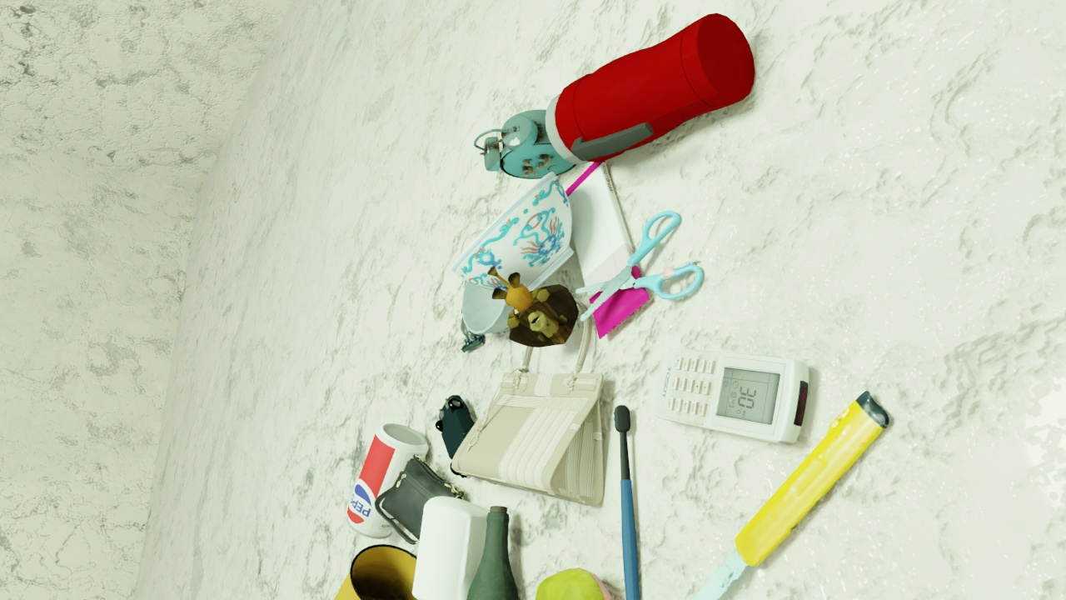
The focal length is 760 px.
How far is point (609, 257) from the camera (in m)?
0.758
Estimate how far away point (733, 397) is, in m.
0.570
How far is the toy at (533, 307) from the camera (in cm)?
73.4
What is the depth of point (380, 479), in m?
0.941
